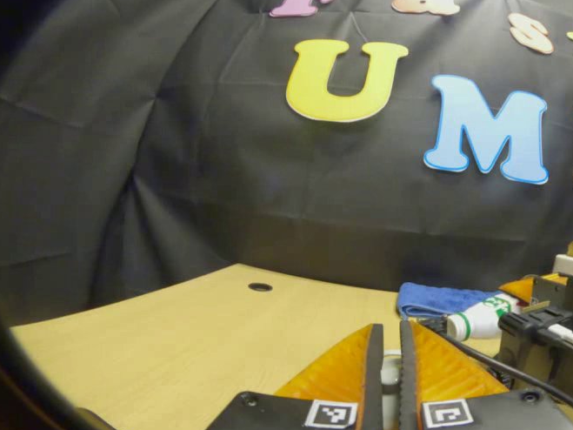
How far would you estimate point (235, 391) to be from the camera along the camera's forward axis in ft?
0.86

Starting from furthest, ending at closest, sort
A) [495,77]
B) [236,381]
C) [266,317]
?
[495,77] > [266,317] > [236,381]

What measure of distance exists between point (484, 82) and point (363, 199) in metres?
0.56

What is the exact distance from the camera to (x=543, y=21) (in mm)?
473

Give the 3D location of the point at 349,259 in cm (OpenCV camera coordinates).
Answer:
(16.2, 13.6, 71.7)

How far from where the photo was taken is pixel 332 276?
74.1 cm

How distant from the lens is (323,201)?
2.378 ft

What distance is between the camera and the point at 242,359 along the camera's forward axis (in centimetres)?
34.3

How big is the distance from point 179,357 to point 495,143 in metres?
0.87

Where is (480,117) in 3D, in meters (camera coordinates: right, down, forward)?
(0.512, -0.317, 0.581)

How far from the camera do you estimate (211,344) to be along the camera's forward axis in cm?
37.0

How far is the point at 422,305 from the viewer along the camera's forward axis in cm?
51.3

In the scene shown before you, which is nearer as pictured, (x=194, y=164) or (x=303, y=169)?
(x=303, y=169)

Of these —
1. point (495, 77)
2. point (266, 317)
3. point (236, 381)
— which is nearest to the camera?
point (236, 381)

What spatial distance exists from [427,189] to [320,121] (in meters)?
0.36

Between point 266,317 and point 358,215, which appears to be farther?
point 358,215

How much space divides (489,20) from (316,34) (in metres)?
0.65

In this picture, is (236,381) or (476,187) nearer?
(236,381)

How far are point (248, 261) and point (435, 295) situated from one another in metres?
0.54

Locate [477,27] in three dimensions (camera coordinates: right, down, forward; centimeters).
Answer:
(58.1, -76.4, 58.1)

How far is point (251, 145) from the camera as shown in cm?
77.9

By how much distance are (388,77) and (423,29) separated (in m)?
0.28

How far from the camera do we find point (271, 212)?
76.9cm
